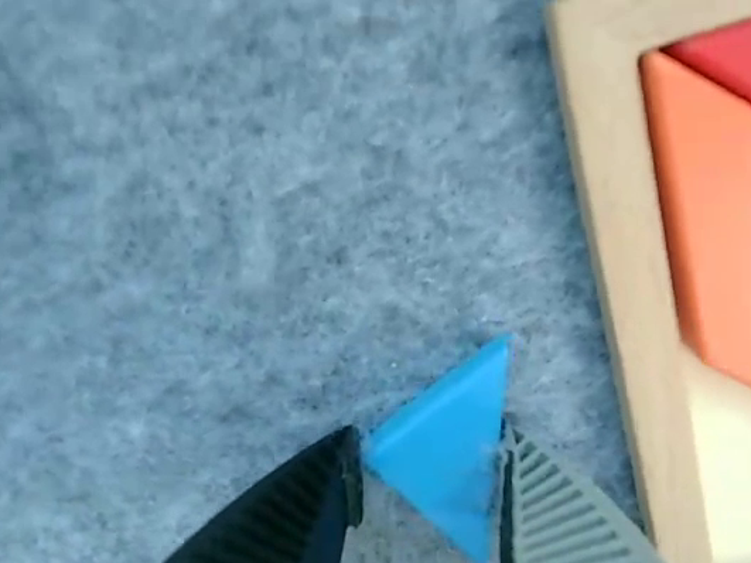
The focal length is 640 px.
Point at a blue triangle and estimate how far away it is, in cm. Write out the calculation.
Pixel: (444, 439)
Endpoints: (367, 435), (498, 449)
Apparent size = sqrt((498 - 367)^2 + (449 - 435)^2) = 132 px
Physical size: about 2.3 cm
Depth = focal length * physical size / apparent size = 640 * 2.3 / 132 = 11.2 cm
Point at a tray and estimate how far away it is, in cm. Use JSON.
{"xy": [593, 214], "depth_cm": 9.4}
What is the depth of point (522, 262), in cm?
10.4
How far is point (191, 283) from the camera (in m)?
0.10
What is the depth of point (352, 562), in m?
0.13
